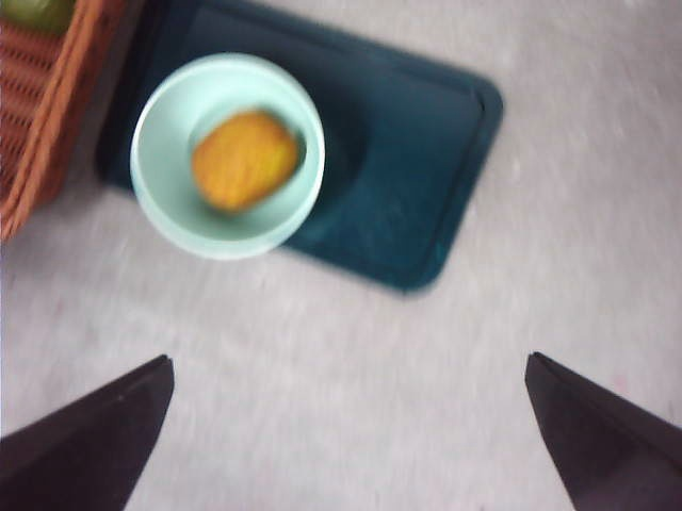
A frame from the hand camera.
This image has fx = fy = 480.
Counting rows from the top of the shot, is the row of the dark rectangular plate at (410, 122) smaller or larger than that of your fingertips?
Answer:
smaller
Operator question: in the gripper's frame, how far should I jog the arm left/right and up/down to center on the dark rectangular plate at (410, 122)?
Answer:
4.3 centimeters right, then 3.6 centimeters up
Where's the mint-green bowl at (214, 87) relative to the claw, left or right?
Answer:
left
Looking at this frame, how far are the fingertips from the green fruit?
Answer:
33.1 centimeters
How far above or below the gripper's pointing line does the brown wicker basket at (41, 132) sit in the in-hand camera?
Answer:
3.4 centimeters up
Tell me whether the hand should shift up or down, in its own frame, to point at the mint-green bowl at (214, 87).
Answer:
up
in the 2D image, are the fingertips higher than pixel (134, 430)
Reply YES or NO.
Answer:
YES
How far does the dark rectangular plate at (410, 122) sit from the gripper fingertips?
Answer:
25.1 centimeters
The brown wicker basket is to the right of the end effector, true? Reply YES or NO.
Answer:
NO
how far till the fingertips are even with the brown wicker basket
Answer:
20.5 centimeters
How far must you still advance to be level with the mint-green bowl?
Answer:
22.5 centimeters
